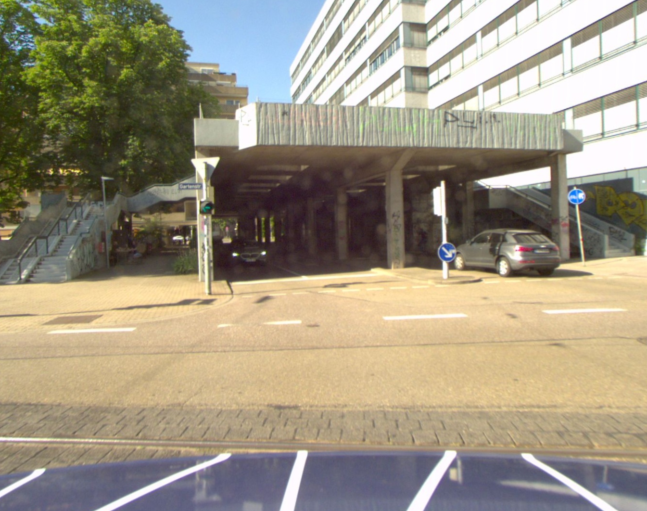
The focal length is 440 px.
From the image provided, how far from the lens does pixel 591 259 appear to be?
805 inches

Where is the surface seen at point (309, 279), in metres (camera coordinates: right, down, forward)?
(-0.56, 0.89, 16.50)

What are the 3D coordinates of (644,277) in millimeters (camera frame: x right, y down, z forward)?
(10231, 669, 14536)

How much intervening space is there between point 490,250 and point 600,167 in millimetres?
11069

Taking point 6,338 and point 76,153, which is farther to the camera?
point 76,153

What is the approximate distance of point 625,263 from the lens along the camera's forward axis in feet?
58.8

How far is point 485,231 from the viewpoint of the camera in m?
31.2

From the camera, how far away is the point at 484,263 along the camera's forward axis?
15.7 meters

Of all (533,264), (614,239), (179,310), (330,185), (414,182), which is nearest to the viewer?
(179,310)

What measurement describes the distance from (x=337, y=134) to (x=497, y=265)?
7009 millimetres

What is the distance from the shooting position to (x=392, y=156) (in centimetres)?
1731

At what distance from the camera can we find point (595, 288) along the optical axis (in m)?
12.2

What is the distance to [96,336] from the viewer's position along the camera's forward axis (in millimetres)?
7942

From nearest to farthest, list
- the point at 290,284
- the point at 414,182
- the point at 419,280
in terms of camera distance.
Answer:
the point at 419,280 → the point at 290,284 → the point at 414,182

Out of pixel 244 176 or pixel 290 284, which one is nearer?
pixel 290 284

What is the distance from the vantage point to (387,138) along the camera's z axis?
15.6m

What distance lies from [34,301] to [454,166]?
732 inches

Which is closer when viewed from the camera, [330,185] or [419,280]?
[419,280]

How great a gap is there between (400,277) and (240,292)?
5.76 metres

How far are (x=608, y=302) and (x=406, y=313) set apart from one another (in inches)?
175

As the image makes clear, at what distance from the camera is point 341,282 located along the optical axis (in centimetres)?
1556

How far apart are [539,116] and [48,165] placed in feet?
97.2

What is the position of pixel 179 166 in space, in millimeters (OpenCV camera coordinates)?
(-12910, -7960, 38161)
